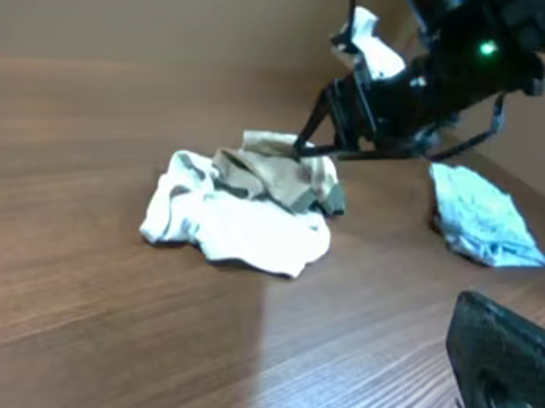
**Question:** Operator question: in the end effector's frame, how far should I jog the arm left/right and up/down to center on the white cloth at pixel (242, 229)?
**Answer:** Shift 3.2 centimeters to the right and 20.7 centimeters down.

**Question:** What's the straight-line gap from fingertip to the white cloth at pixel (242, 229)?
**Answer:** Around 37.2 centimeters, I'd say.

